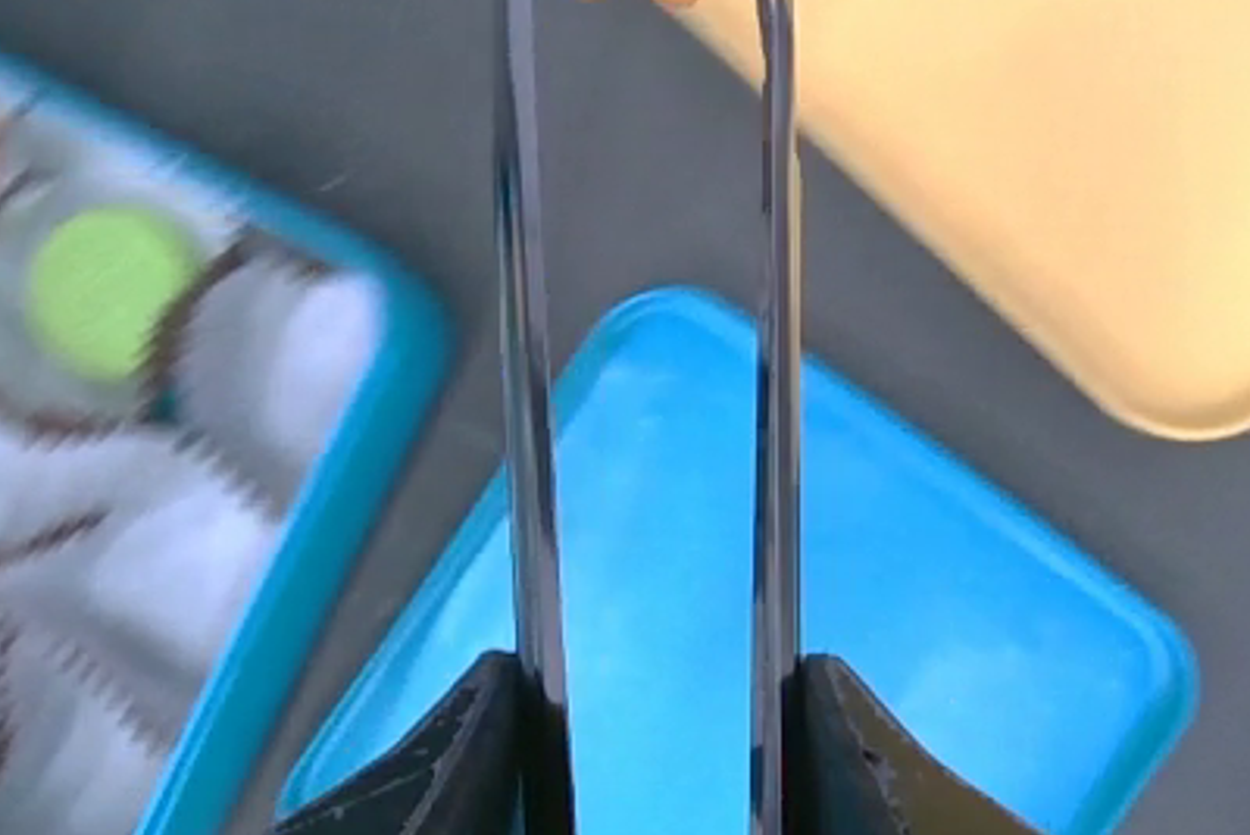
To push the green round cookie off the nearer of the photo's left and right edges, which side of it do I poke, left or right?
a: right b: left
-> a
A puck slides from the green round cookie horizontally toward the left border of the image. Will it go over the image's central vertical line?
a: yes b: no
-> b
